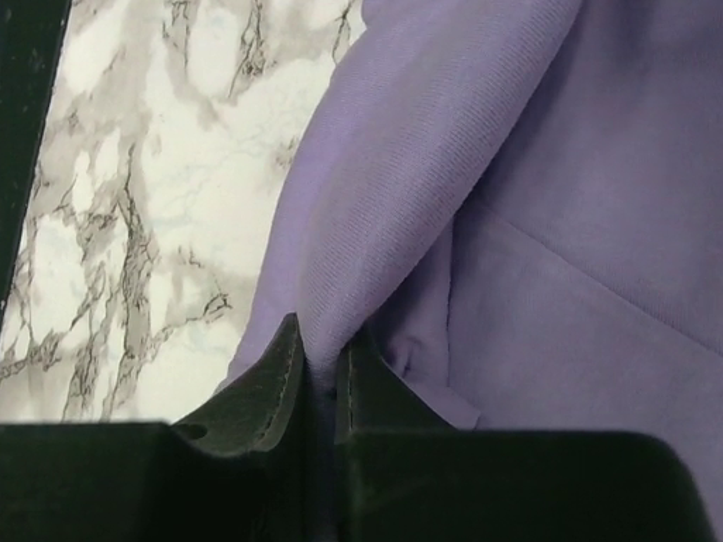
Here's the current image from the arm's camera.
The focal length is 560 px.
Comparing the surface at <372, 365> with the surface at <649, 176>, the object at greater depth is the surface at <649, 176>.
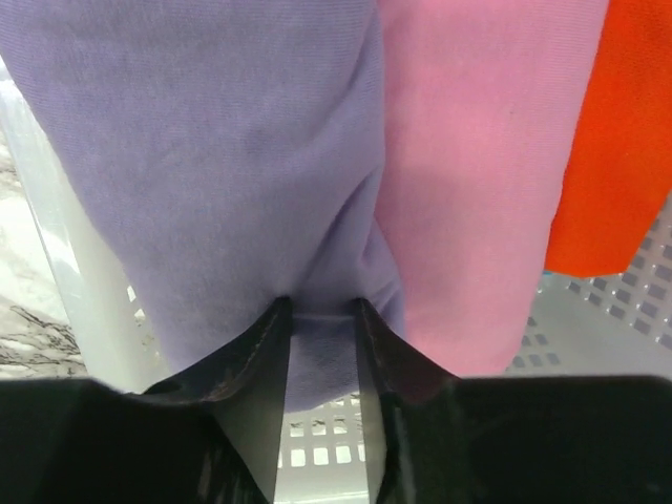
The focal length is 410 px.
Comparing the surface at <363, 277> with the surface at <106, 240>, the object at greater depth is the surface at <363, 277>.
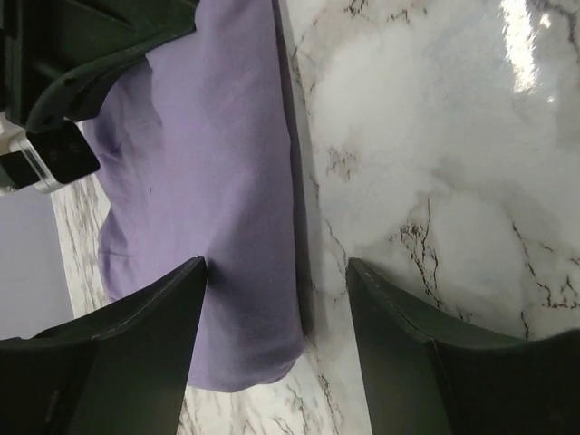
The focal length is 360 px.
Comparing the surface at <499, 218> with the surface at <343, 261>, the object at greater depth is the surface at <343, 261>.
